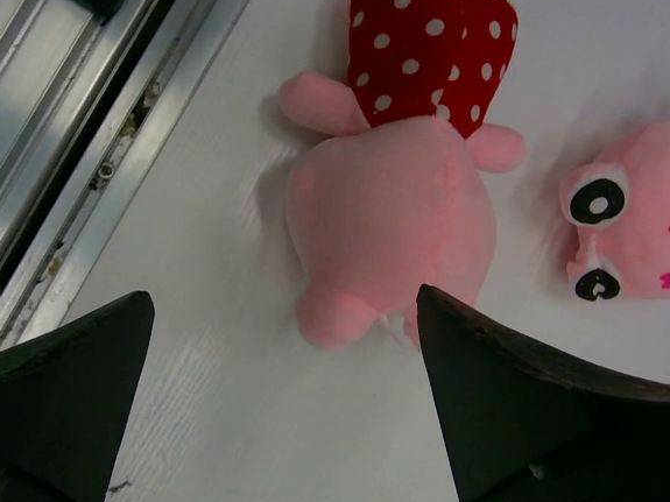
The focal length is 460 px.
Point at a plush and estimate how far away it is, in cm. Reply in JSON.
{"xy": [392, 212], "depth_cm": 19.6}
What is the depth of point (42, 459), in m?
0.09
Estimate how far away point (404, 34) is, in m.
0.22
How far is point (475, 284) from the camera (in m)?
0.22
